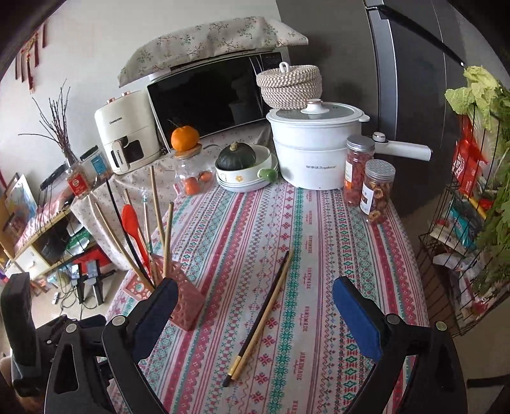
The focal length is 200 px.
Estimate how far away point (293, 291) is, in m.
0.29
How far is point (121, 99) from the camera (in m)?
0.45
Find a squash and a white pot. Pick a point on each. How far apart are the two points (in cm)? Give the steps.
Squash: pixel (238, 155), depth ≈ 46.7 cm
White pot: pixel (310, 137), depth ≈ 35.2 cm
Gap across the image ≈ 15.3 cm
Depth gap = 46.7 - 35.2 = 11.5 cm
Distance = sqrt(gap across the image^2 + depth gap^2) = sqrt(15.3^2 + 11.5^2) = 19.1 cm
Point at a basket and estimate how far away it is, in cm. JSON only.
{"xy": [286, 88], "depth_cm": 37.3}
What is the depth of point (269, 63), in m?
0.48
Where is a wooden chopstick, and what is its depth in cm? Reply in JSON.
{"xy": [158, 217], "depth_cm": 22.4}
